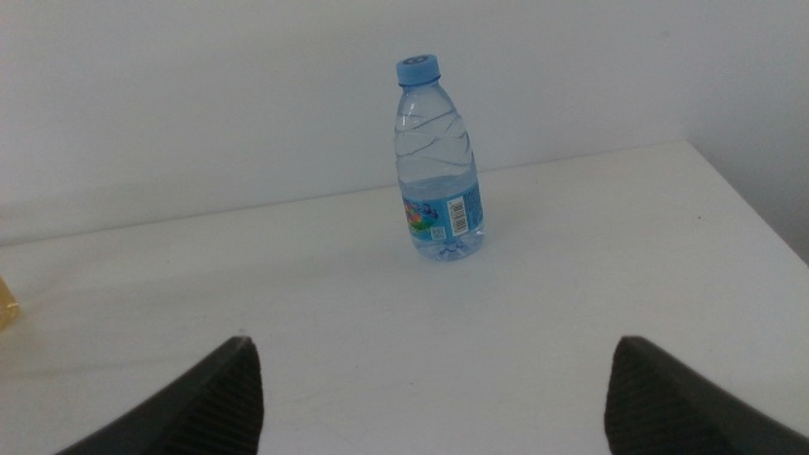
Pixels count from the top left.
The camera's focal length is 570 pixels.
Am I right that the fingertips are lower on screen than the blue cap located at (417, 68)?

Yes.

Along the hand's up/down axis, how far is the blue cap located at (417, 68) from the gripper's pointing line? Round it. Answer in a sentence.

From the hand camera's perspective, the blue cap located at (417, 68) is offset from the gripper centerline by 4 cm up.

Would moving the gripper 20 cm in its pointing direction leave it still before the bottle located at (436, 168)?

Yes.

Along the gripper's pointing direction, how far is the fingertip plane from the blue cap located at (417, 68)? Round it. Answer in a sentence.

The approach-axis offset between the TCP and the blue cap located at (417, 68) is 34 cm.

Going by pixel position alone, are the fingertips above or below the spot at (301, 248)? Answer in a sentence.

In the shot, the fingertips are below the spot at (301, 248).

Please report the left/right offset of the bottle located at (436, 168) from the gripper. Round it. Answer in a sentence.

Laterally, the bottle located at (436, 168) lies away from the gripper tips by 2 cm to the right.

